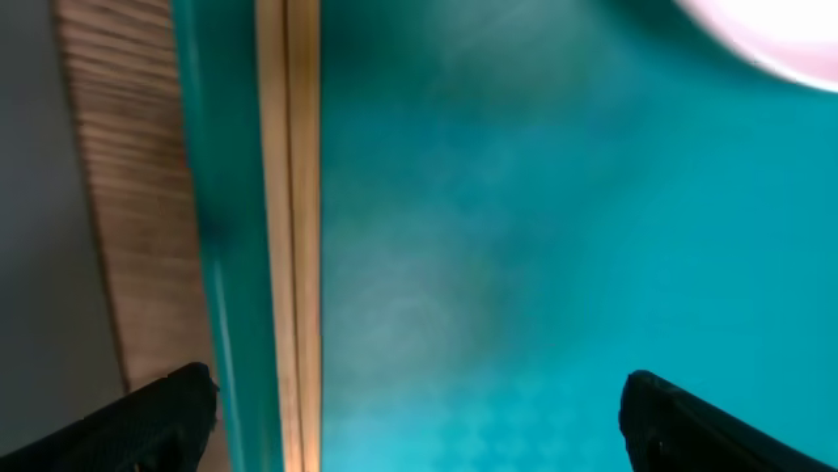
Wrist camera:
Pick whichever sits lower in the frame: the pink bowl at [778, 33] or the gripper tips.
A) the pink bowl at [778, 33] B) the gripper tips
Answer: B
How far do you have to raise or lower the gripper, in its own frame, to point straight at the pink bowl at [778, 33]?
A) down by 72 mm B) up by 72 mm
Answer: B
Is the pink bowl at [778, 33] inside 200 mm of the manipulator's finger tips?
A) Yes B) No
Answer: A
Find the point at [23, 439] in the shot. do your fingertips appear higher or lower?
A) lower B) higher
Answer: B
